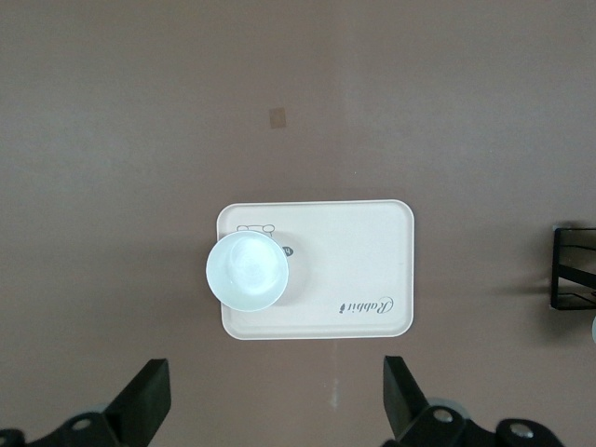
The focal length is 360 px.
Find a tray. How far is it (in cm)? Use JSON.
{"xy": [348, 249], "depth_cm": 57.0}
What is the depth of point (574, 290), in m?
0.565
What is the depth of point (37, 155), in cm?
56.4
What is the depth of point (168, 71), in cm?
54.6
